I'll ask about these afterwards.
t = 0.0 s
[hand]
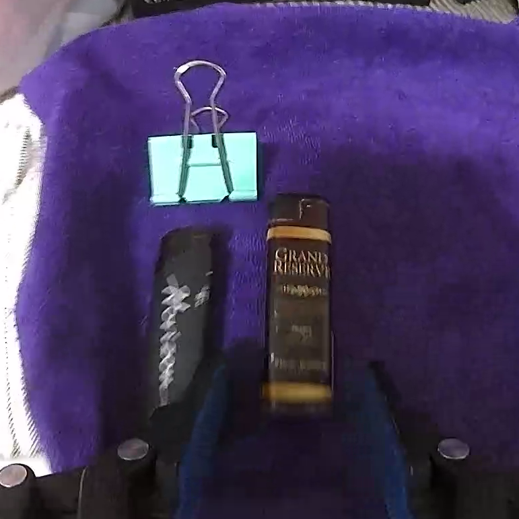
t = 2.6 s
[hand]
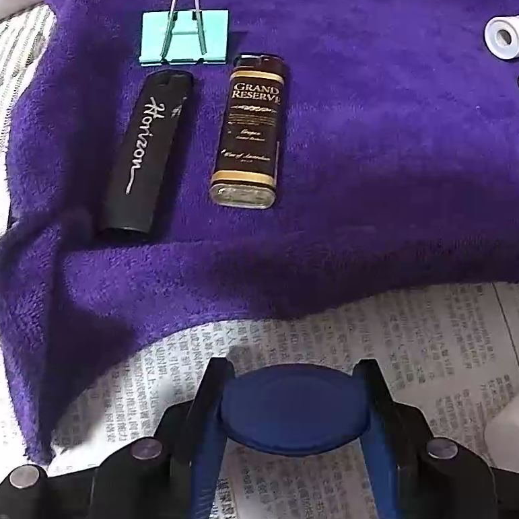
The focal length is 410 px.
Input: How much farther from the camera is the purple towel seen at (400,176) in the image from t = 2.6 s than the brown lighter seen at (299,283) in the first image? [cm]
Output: 2.3 centimetres
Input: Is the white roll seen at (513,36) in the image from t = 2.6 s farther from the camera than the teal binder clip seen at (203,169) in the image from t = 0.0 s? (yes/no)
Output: yes
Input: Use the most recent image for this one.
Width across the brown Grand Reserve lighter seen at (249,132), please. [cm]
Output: about 2.4 centimetres
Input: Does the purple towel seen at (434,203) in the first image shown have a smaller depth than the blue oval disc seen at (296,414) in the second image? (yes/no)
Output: no
